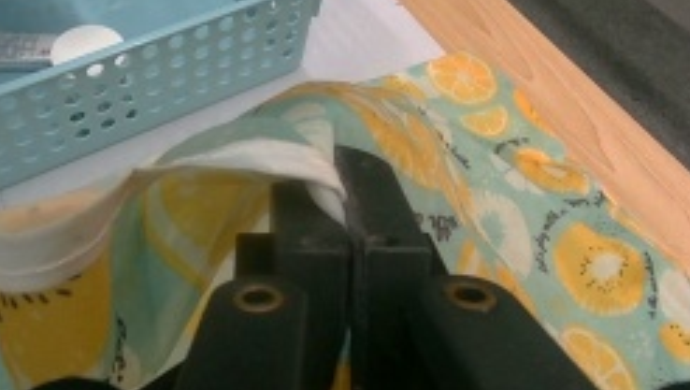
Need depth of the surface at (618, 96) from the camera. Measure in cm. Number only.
134.1
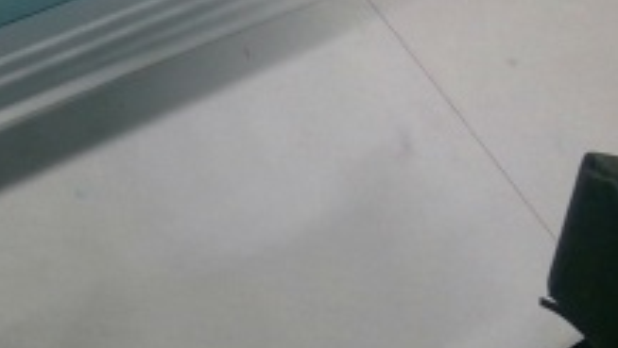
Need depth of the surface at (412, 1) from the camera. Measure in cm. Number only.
18.7
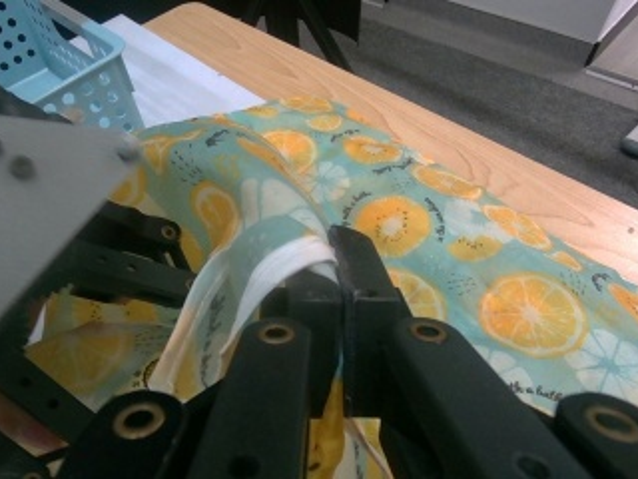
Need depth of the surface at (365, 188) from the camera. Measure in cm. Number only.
31.7
